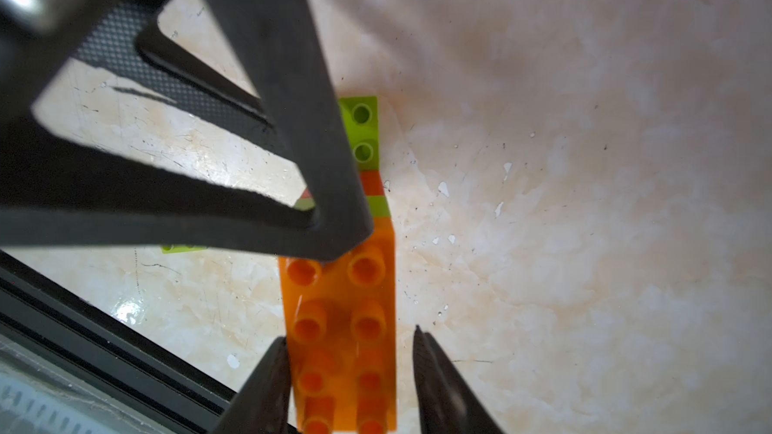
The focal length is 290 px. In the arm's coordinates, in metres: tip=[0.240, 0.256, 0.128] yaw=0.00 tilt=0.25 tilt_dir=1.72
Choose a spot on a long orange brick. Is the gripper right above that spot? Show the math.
Long orange brick: pixel (341, 340)
Spot straight below the gripper: (353, 351)
Error right in the picture: about -0.003 m
Error up in the picture: about 0.012 m
Picture right, in the arm's axes = (cos(yaw), sin(yaw)) = (cos(0.00), sin(0.00)) = (1.000, 0.000)
Picture up, in the arm's axes = (-sin(yaw), cos(yaw)) = (0.000, 1.000)
Move = error right * picture right + error up * picture up = -0.003 * (1.000, 0.000) + 0.012 * (0.000, 1.000) = (-0.003, 0.012) m
Goal = tip + move = (0.240, 0.256) + (-0.003, 0.012) = (0.237, 0.268) m
Length of the move = sqrt((-0.003)^2 + 0.012^2) = 0.012 m
Lined up (within 0.02 m)? 0.012 < 0.02, so yes
